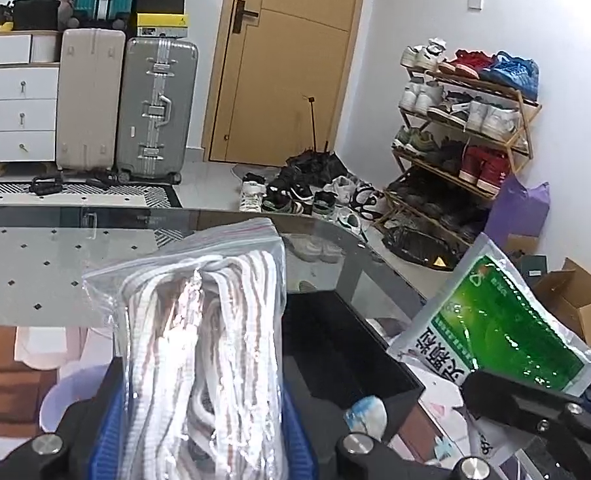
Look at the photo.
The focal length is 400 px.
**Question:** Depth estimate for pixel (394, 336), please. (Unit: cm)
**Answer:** It's 42.1 cm away.

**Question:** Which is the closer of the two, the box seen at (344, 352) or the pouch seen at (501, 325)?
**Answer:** The pouch is nearer the lens.

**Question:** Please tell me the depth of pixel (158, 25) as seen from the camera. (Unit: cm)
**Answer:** Roughly 167.3 cm from the viewpoint.

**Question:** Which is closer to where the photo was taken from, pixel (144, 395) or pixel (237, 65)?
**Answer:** The closer one is pixel (144, 395).

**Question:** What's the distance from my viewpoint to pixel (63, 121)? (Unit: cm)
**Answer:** Estimated at 160.8 cm.

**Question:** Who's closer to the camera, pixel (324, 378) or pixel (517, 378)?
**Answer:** Pixel (517, 378), by the look of it.

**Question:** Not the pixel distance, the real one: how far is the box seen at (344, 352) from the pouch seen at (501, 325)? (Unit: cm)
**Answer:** roughly 16.8 cm

